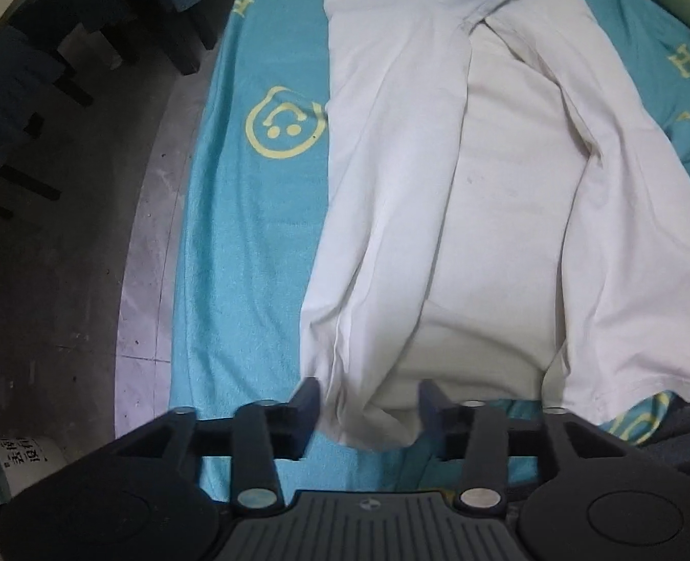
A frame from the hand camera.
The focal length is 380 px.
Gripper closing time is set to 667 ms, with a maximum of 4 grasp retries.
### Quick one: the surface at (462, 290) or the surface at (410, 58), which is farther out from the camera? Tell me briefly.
Looks like the surface at (410, 58).

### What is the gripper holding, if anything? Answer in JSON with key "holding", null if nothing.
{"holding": null}

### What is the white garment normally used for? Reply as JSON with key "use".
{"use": "wearing as clothing"}

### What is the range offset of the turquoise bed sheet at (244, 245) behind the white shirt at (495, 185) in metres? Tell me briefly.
Something like 0.040 m.

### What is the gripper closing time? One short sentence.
The gripper closing time is 667 ms.

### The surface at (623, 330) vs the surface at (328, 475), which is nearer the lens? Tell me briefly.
The surface at (623, 330).

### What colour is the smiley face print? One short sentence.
The smiley face print is yellow.

